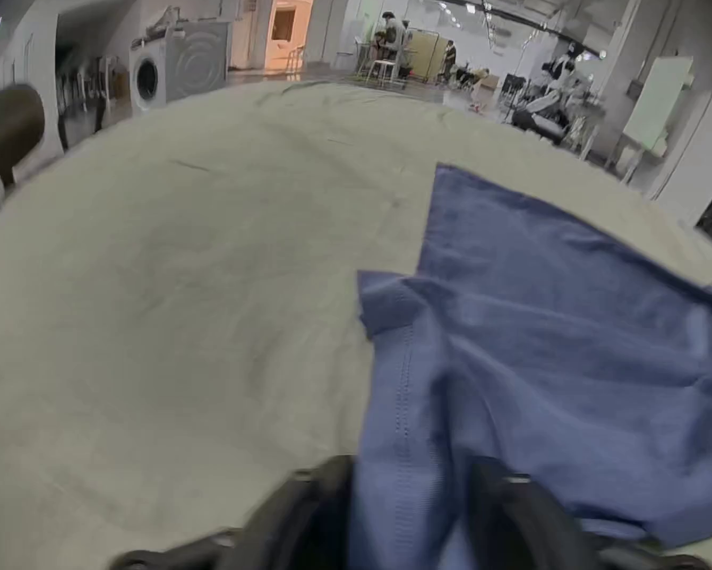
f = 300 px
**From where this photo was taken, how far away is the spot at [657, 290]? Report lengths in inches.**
8.3 in.

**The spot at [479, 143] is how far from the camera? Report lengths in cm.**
44.3 cm.

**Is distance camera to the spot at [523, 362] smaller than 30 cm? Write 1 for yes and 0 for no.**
1

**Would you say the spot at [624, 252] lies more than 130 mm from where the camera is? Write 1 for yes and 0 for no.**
1

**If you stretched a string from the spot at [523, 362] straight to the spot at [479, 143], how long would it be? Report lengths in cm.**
42.5 cm.

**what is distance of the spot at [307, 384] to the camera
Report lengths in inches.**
4.7 in.

